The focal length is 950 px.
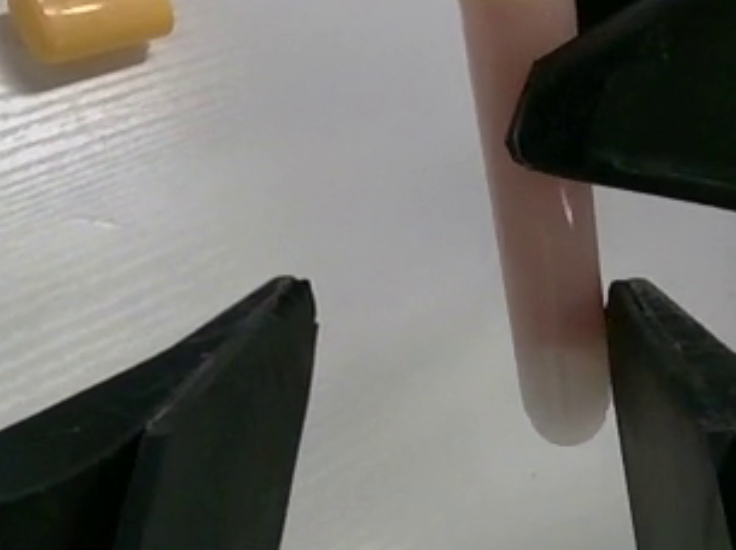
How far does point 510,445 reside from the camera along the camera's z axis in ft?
1.05

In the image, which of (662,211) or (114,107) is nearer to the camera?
(114,107)

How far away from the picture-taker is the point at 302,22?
1.046 feet

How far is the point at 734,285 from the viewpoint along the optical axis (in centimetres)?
41.7

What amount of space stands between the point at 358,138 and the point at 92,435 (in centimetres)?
23.9

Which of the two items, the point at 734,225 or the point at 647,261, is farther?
the point at 734,225

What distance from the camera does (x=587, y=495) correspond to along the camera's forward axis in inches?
13.13

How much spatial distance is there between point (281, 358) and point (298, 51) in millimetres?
201

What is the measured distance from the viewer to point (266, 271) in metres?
0.29

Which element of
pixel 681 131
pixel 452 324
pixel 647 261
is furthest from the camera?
pixel 647 261

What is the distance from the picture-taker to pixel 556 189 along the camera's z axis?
12.4 centimetres

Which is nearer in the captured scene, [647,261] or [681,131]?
[681,131]

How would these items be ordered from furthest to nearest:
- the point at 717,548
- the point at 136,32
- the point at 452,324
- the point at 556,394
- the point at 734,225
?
the point at 734,225, the point at 452,324, the point at 136,32, the point at 556,394, the point at 717,548

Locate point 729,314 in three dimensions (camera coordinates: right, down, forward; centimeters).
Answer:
(16.2, 1.8, 40.9)

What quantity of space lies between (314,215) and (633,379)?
195mm

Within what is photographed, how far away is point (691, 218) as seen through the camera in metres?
0.41

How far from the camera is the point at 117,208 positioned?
0.27m

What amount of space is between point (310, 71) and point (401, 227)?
0.06 metres

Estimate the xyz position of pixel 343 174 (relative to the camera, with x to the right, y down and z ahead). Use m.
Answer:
(-0.008, -0.033, 0.312)

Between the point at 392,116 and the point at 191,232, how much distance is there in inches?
3.51

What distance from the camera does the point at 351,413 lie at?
0.951 ft

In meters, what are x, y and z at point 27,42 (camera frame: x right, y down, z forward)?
(-0.089, -0.061, 0.256)

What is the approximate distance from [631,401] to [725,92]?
4.0cm
